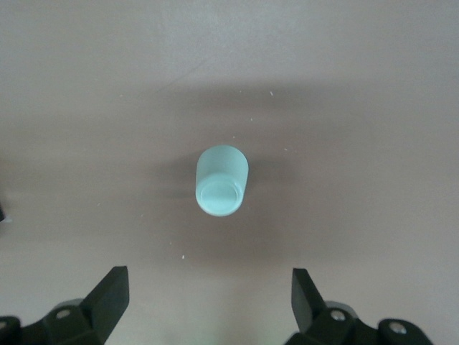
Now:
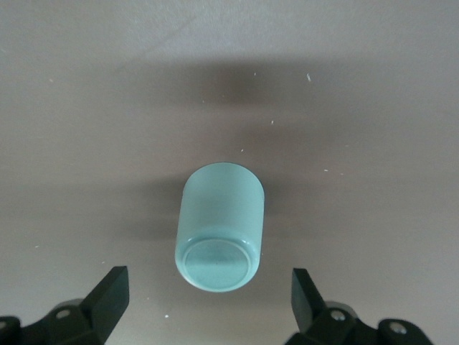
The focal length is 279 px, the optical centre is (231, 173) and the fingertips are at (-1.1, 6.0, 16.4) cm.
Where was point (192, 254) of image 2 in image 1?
[205, 190]
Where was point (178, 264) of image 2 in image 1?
[197, 197]
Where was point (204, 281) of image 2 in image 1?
[212, 207]
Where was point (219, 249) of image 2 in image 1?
[221, 188]
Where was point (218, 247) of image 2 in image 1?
[220, 186]
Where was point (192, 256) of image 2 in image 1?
[205, 192]
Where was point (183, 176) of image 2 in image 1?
[196, 154]
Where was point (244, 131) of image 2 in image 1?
[237, 126]
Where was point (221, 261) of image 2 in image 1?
[222, 195]
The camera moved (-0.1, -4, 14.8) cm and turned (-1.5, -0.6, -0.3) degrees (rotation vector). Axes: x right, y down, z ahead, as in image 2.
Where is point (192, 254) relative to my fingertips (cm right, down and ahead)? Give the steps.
In image 1: (205, 190)
Lens distortion: small
Corrected for the turn = (205, 190) rotated by (1.5, 0.6, 0.3) degrees = (208, 183)
Shift in y = 183 − 254 = -71 px
Pixels from centre = 183 − 173 = 10 px
Depth = (focal length × move down − pixels from centre × move ahead) / shift = (279 × (-4) − 10 × 14.8) / (-71) = (-1116 − 148) / (-71) = -1264 / (-71) = 17.8 cm
Right of the camera = (x − centre x) × depth / focal length = (192 − 231) × 17.8 / 279 = -2.5 cm
Down from the camera = (y − centre y) × depth / focal length = (254 − 173) × 17.8 / 279 = 5.2 cm
Offset = (right, down, depth) − fingertips = (-2.5, 5.2, 17.8) − (-1.1, 6.0, 16.4) = (-1.4, -0.8, 1.4) cm
Between the fingers? no
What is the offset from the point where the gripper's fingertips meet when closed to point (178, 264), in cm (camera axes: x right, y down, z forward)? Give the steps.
In image 1: (197, 197)
Lens distortion: small
Corrected for the turn = (197, 197) rotated by (1.5, 0.6, 0.3) degrees = (200, 189)
Shift in y = 189 − 264 = -75 px
Pixels from centre = 189 − 173 = 16 px
Depth = (focal length × move down − pixels from centre × move ahead) / shift = (279 × (-4) − 16 × 14.8) / (-75) = (-1116 − 236.8) / (-75) = -1352.8 / (-75) = 18.0 cm
Right of the camera = (x − centre x) × depth / focal length = (178 − 231) × 18.0 / 279 = -3.4 cm
Down from the camera = (y − centre y) × depth / focal length = (264 − 173) × 18.0 / 279 = 5.9 cm
Offset = (right, down, depth) − fingertips = (-3.4, 5.9, 18.0) − (-1.1, 6.0, 16.4) = (-2.3, -0.1, 1.6) cm
Between the fingers? no
